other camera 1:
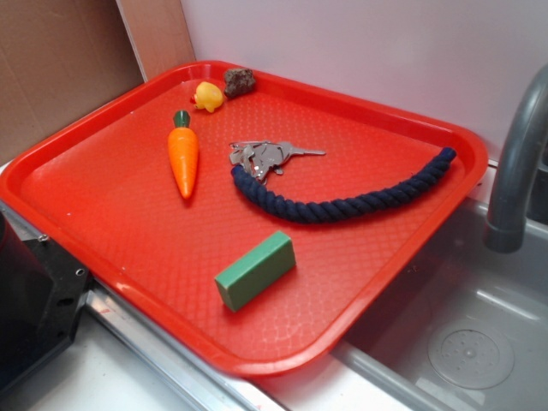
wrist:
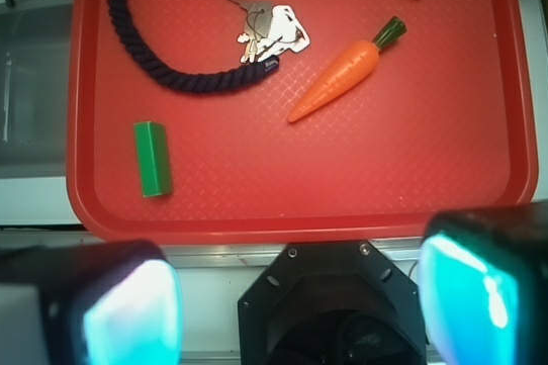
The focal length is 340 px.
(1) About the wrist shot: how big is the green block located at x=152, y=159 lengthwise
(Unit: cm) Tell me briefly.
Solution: Probably 6 centimetres.
